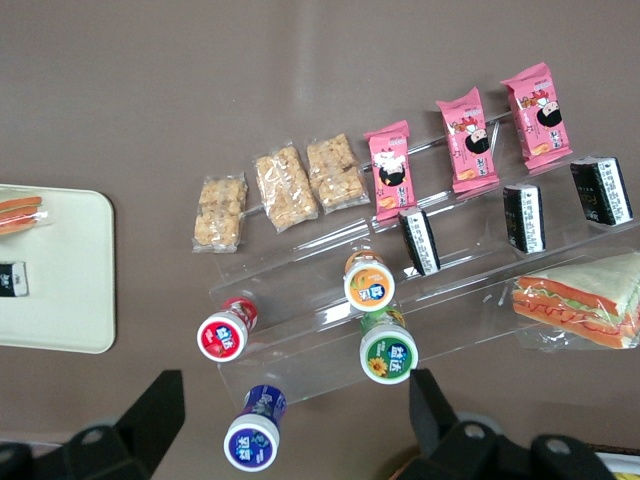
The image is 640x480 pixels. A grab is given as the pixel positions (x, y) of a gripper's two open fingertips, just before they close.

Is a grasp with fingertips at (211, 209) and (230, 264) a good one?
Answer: No

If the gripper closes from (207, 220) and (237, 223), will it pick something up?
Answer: No

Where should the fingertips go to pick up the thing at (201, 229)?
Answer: [[194, 211], [251, 215]]

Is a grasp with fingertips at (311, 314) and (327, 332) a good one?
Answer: Yes

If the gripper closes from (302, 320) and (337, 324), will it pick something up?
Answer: No

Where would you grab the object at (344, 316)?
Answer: [[312, 313], [320, 333]]

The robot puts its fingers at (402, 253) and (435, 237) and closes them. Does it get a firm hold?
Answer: Yes

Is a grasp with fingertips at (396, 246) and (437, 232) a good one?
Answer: Yes

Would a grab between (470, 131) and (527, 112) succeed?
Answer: No

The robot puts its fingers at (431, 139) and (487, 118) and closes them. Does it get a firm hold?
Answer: Yes

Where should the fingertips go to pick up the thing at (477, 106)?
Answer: [[433, 162], [491, 131]]

